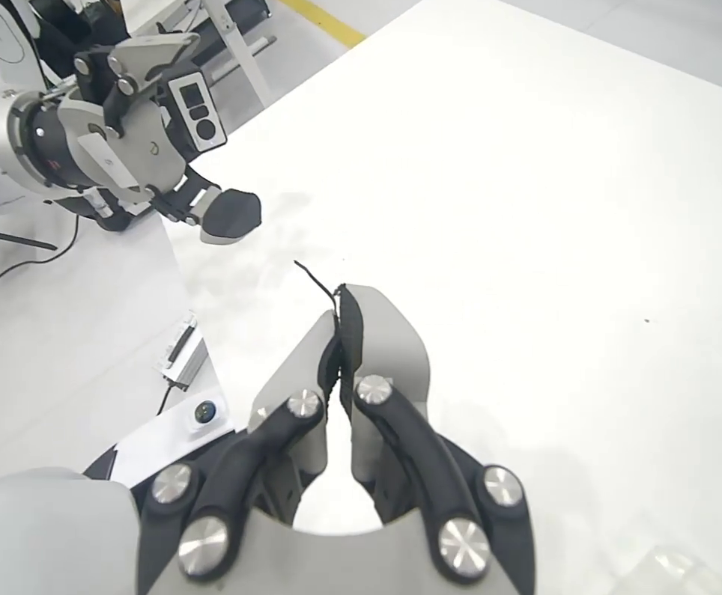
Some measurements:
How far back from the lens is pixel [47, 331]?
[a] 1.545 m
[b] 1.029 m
a
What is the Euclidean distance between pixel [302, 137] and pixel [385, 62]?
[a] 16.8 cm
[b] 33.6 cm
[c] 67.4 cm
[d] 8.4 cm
a
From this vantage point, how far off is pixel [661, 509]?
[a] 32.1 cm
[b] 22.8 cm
b
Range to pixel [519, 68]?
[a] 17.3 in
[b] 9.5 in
a
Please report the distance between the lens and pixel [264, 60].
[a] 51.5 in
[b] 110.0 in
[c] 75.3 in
c
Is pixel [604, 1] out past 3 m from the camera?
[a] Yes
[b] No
b
